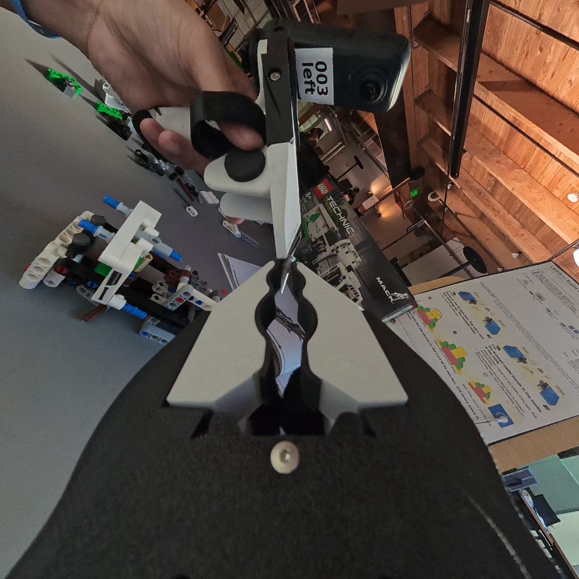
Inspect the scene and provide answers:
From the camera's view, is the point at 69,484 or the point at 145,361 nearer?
the point at 69,484

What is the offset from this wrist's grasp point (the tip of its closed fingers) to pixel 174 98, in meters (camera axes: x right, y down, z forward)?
(-0.084, -0.126, 0.027)

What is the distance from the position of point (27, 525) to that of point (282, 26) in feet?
0.962

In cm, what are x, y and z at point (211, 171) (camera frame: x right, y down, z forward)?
(-5.0, -7.5, 15.4)

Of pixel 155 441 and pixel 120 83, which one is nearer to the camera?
pixel 155 441

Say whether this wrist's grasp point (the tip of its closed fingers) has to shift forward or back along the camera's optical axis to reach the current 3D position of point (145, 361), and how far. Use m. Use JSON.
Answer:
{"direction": "forward", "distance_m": 0.029}

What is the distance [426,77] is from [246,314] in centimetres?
633.5

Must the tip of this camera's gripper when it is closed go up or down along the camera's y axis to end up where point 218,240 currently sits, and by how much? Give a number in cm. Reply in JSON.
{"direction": "up", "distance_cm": 6.0}

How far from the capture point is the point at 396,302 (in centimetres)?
43.0

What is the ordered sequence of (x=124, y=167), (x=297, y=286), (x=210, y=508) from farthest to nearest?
1. (x=124, y=167)
2. (x=297, y=286)
3. (x=210, y=508)

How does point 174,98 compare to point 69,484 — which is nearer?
point 69,484

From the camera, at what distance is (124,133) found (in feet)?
1.023

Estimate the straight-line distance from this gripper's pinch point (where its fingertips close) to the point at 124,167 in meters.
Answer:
0.266

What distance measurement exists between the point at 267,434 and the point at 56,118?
0.370 metres

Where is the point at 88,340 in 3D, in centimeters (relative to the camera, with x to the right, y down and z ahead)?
(-13.1, 3.3, 15.9)

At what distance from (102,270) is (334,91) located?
0.219 meters

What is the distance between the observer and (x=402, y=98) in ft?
15.281

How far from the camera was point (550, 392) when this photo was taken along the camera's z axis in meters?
0.415

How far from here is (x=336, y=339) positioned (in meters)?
0.083

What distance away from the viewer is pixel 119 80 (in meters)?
0.166

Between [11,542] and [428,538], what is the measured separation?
0.159 metres

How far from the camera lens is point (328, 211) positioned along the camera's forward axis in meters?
0.546

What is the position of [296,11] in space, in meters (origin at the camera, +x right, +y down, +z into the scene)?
(0.141, -5.539, 4.847)

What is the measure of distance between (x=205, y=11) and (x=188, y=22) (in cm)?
530.4

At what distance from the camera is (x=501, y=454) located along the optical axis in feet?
1.228

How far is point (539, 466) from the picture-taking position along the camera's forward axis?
461.0cm

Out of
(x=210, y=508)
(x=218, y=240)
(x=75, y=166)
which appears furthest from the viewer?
(x=218, y=240)
